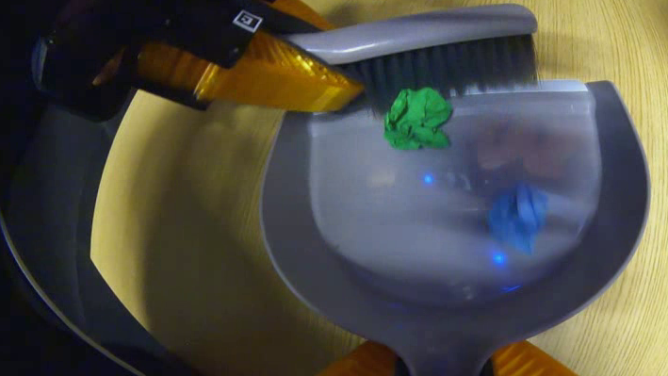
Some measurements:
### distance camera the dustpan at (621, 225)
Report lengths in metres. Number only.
0.089

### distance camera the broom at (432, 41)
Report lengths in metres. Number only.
0.125

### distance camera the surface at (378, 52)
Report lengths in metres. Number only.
0.134

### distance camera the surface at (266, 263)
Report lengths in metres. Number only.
0.200

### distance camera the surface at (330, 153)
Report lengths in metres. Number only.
0.193

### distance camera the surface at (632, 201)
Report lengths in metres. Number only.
0.086

